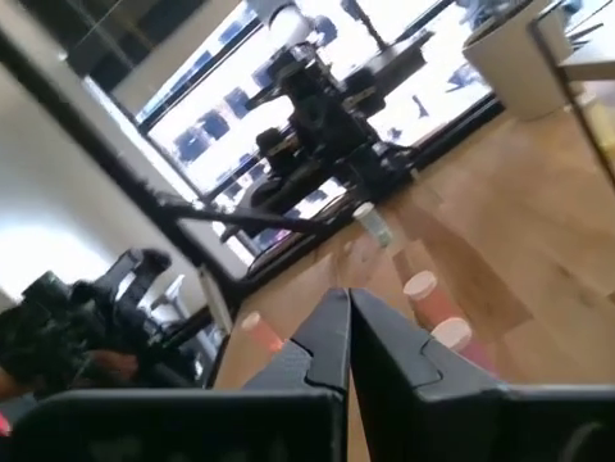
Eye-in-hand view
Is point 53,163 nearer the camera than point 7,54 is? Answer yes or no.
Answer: no
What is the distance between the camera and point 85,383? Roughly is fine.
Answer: about 75 centimeters
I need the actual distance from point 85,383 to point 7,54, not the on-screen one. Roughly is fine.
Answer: about 55 centimeters
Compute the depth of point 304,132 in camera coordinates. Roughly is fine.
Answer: about 57 centimeters
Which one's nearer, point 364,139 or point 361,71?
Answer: point 361,71
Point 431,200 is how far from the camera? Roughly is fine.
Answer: about 60 centimeters
